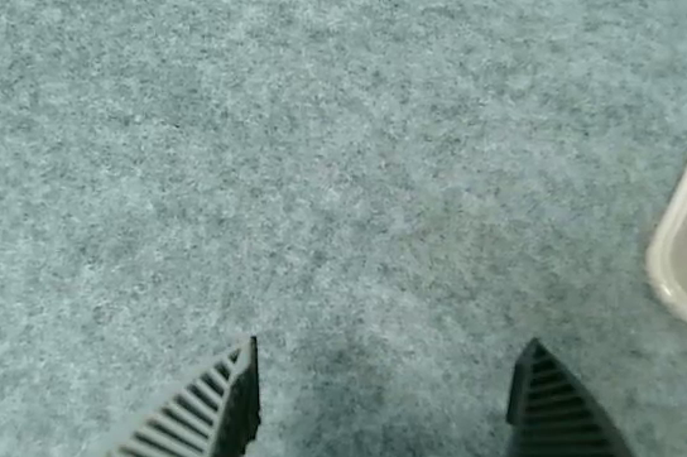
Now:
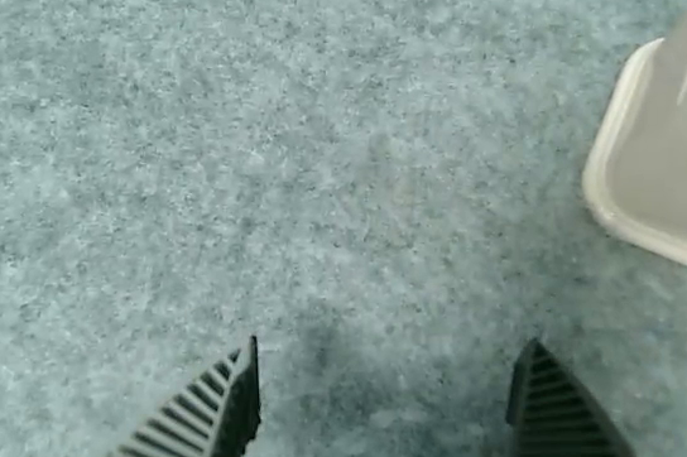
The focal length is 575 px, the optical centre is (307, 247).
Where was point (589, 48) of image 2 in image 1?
[661, 130]
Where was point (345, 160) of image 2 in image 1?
[418, 208]
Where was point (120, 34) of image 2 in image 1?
[217, 64]
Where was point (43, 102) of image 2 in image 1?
[137, 118]
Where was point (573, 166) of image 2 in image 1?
[638, 241]
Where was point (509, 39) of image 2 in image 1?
[585, 113]
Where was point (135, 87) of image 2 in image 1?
[225, 115]
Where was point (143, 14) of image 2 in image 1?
[240, 48]
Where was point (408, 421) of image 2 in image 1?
out of view
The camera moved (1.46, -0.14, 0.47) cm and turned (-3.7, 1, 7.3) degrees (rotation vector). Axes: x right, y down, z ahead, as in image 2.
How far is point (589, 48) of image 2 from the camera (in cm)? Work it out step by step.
In image 1: (661, 130)
Lens distortion: small
Without the rotation = (661, 130) rotated by (3.7, -1, -7.3) degrees = (633, 48)
Parallax in x = 633 - 589 = 44 px
Pixels from centre = 633 - 307 = 326 px
Depth = (focal length * move right - pixels from centre * move ahead) / parallax = (575 * 1.46 - 326 * 0.47) / 44 = (839.5 - 153.22) / 44 = 686.28 / 44 = 15.6 cm
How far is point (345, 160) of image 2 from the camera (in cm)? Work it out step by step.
In image 1: (418, 208)
Lens distortion: small
Without the rotation = (418, 208) rotated by (3.7, -1, -7.3) degrees = (400, 158)
Parallax in x = 400 - 345 = 55 px
Pixels from centre = 400 - 307 = 93 px
Depth = (focal length * move right - pixels from centre * move ahead) / parallax = (575 * 1.46 - 93 * 0.47) / 55 = (839.5 - 43.71) / 55 = 795.79 / 55 = 14.5 cm
